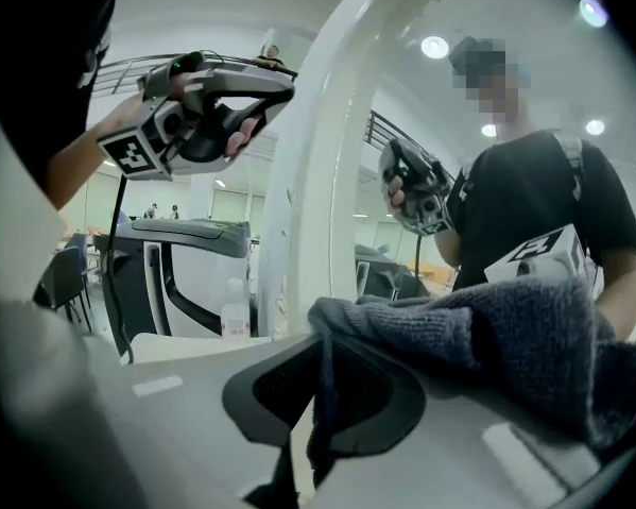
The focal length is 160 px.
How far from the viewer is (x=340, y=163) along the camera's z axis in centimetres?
17.0

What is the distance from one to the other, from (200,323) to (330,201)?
2.319ft

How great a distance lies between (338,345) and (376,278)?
83.5 centimetres

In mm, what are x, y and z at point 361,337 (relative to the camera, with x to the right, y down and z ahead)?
(28, 54, 95)

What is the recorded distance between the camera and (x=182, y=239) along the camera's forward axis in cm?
50.9

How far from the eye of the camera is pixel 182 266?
51.0 centimetres

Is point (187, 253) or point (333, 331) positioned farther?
point (187, 253)

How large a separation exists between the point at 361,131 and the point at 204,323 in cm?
77.9

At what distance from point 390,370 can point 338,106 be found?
25.3cm

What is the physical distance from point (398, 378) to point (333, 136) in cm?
22.1

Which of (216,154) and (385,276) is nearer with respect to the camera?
(216,154)

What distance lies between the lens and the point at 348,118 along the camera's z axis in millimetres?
161

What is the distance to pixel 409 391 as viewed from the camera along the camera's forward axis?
4.4 centimetres

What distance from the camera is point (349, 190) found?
177 mm

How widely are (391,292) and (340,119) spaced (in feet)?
3.154

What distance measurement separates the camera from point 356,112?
16.1 cm

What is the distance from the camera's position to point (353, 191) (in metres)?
0.178

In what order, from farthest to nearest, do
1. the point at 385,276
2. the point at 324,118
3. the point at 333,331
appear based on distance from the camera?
the point at 385,276, the point at 324,118, the point at 333,331

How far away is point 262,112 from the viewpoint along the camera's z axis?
5.16 inches

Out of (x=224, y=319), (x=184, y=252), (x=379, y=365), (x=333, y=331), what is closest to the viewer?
(x=379, y=365)

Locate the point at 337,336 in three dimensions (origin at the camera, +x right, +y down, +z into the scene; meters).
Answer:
(0.012, 0.054, 0.099)

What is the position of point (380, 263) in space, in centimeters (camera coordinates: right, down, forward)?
(35.0, 4.8, 85.6)

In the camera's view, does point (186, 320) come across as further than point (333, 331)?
Yes
